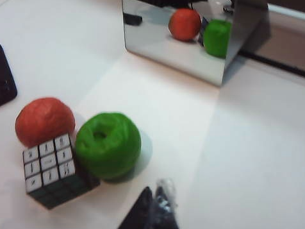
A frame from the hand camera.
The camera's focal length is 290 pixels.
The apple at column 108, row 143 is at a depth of 34.6 cm.
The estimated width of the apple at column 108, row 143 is 7.7 cm.
